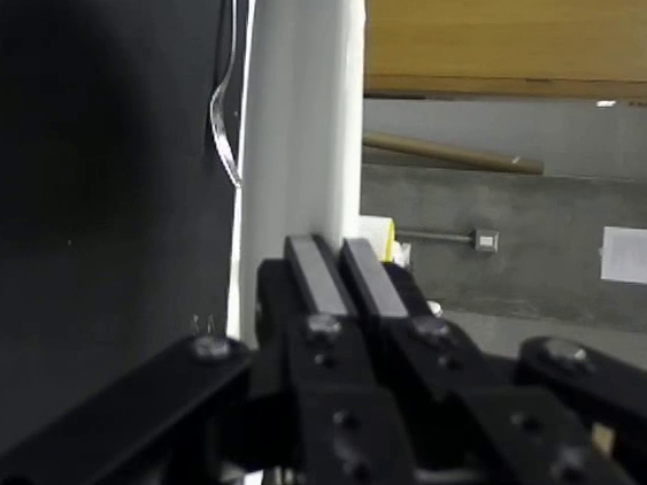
Let me know the depth of pixel [498, 193].
Answer:
448.3 cm
Say which is more distant from the camera: pixel [453, 236] or pixel [162, 187].
Answer:
Pixel [453, 236]
Find the depth of pixel [340, 166].
Answer:
18.3 cm
Pixel [360, 302] and pixel [340, 166]: distance?
Answer:
4.1 cm
Is pixel [541, 363] out past 20 cm from the camera? (Y/N)
Answer:
N
